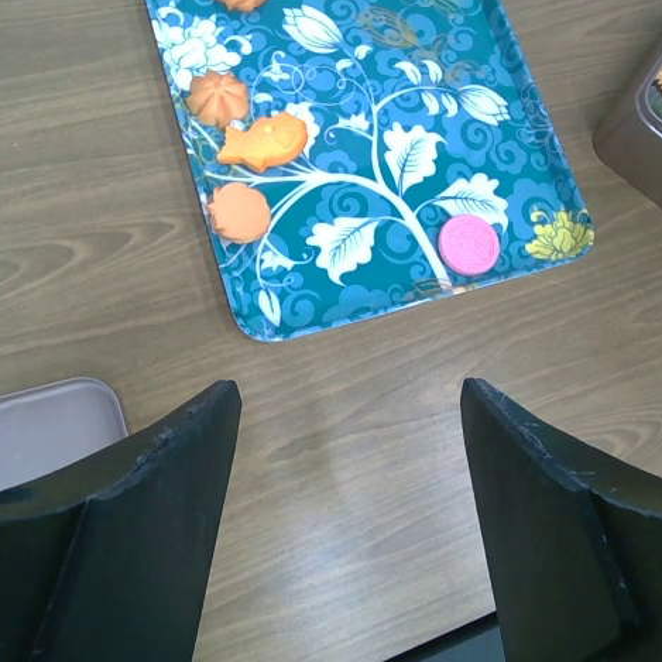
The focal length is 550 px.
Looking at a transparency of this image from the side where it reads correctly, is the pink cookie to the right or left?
right
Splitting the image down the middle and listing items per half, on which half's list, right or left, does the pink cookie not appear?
left
